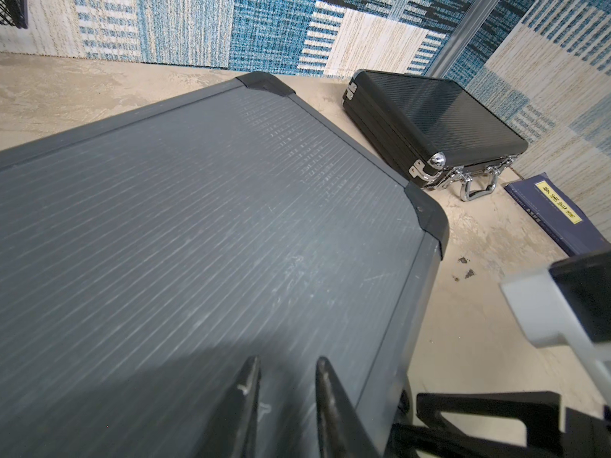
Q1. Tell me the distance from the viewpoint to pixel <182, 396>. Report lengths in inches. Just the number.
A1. 3.9

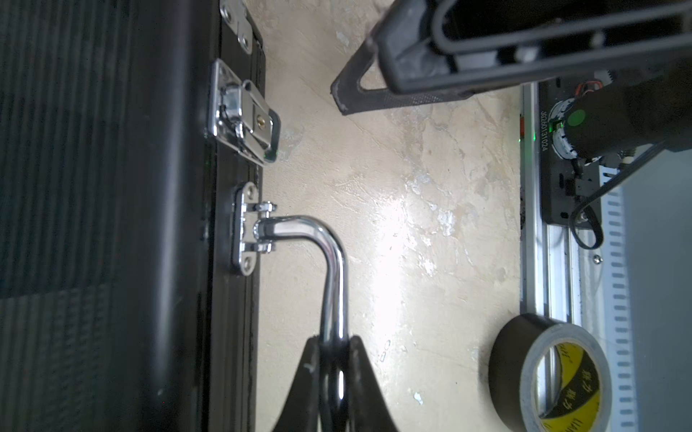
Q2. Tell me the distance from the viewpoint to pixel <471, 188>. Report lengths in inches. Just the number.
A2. 9.5

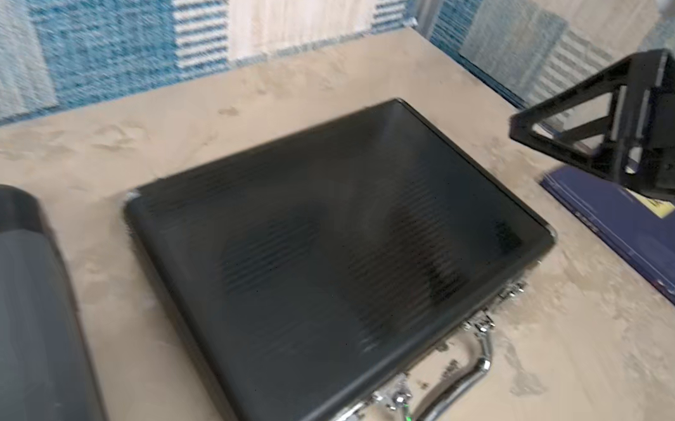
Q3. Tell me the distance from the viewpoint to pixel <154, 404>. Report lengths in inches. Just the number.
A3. 10.7

